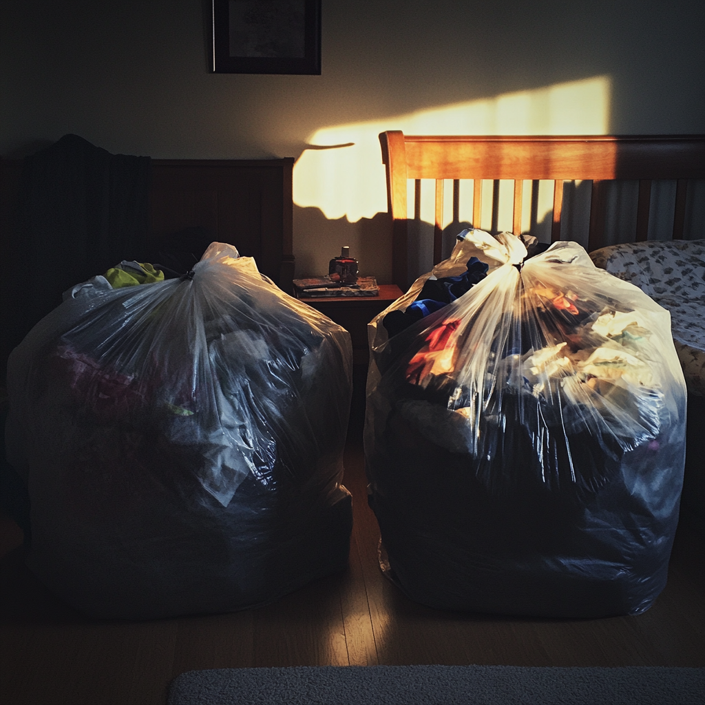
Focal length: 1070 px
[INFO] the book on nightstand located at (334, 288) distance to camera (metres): 3.4
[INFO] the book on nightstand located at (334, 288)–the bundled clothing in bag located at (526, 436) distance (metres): 1.2
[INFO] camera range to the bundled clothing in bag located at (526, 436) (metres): 2.4
